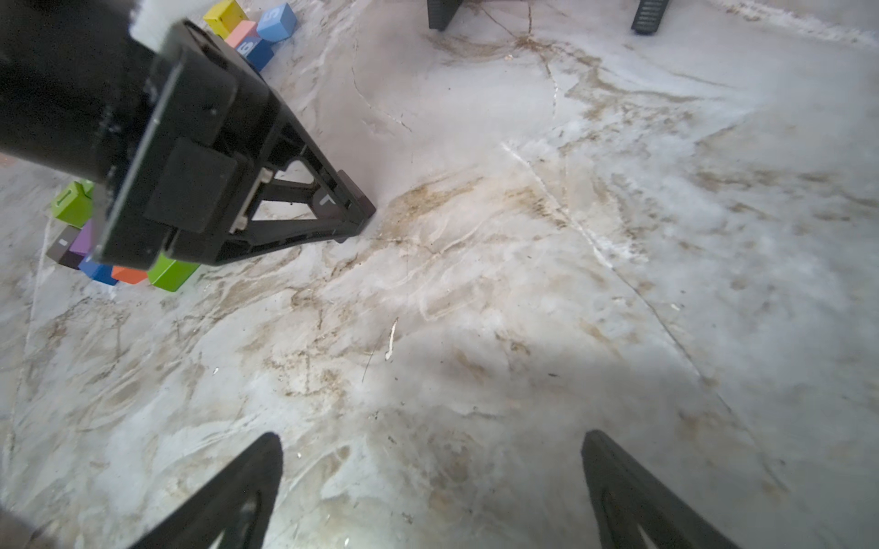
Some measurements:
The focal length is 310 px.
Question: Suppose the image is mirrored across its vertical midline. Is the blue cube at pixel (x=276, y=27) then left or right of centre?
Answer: right

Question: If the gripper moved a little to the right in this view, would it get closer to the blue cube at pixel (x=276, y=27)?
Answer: no

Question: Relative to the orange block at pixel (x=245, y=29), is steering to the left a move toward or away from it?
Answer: toward

